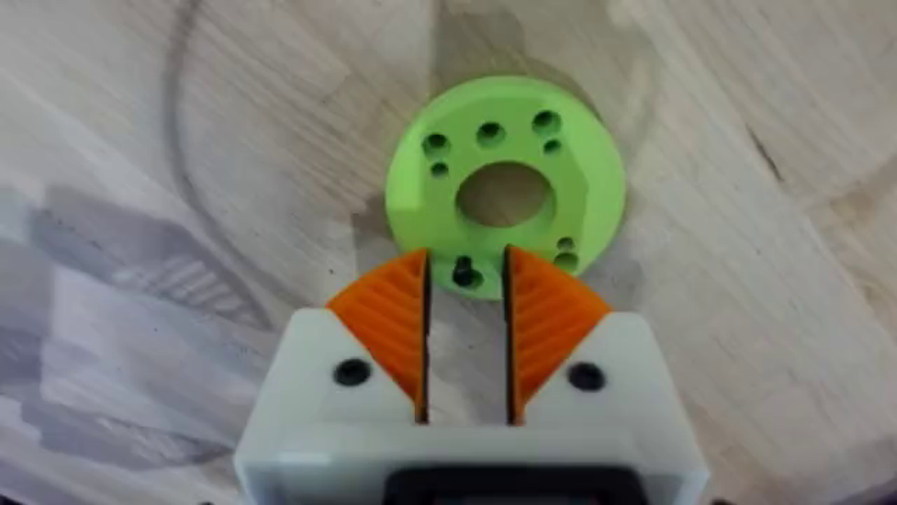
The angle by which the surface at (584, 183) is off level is 1 deg.
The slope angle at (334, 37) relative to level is 0 deg.
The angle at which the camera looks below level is 58 deg.
